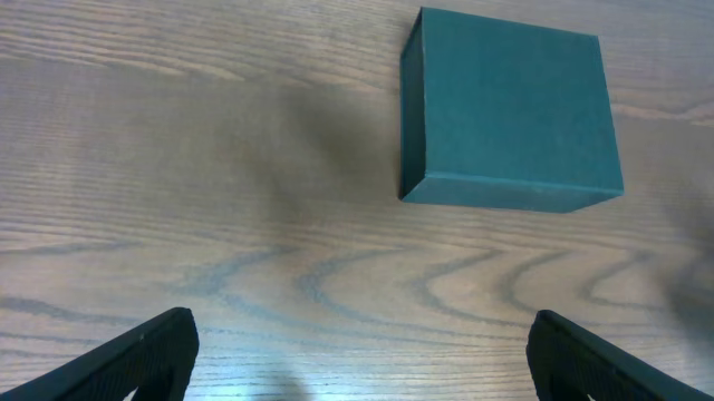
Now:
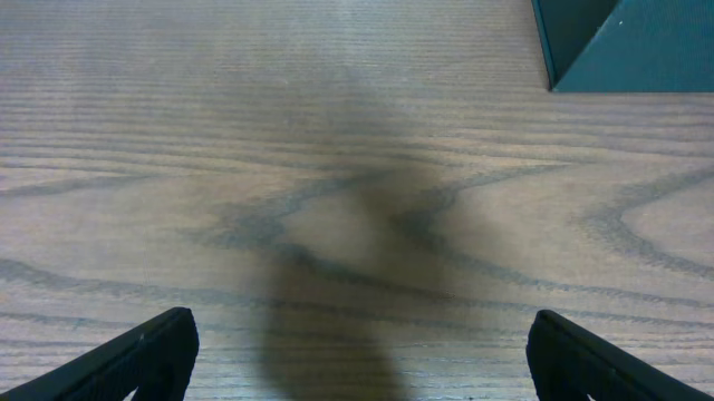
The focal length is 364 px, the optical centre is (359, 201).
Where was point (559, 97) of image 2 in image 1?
[405, 204]
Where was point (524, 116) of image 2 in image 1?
[382, 216]
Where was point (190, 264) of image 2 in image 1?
[163, 305]
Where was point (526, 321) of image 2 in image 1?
[363, 342]
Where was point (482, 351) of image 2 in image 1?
[336, 359]
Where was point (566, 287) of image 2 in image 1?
[387, 324]
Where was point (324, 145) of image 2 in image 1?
[254, 228]
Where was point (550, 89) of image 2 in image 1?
[400, 199]
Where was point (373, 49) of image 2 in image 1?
[292, 159]
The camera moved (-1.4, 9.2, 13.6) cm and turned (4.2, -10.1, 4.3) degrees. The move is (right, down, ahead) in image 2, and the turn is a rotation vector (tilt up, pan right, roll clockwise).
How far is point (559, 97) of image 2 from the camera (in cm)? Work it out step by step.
In image 1: (405, 204)
Lens distortion: small
Without the rotation = (405, 204) rotated by (-4.2, 10.1, -4.3) degrees = (474, 225)
Disparity in y = 225 - 97 = 128 px
Pixels from centre = 225 - 201 = 24 px
Depth = (focal length × move down - pixels from centre × move ahead) / disparity = (364 × 9.2 - 24 × 13.6) / 128 = (3348.8 - 326.4) / 128 = 3022.4 / 128 = 23.6 cm
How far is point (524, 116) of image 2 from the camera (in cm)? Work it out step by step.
In image 1: (382, 216)
Lens distortion: small
Without the rotation = (382, 216) rotated by (-4.2, 10.1, -4.3) degrees = (450, 239)
Disparity in y = 239 - 116 = 123 px
Pixels from centre = 239 - 201 = 38 px
Depth = (focal length × move down - pixels from centre × move ahead) / disparity = (364 × 9.2 - 38 × 13.6) / 123 = (3348.8 - 516.8) / 123 = 2832 / 123 = 23.0 cm
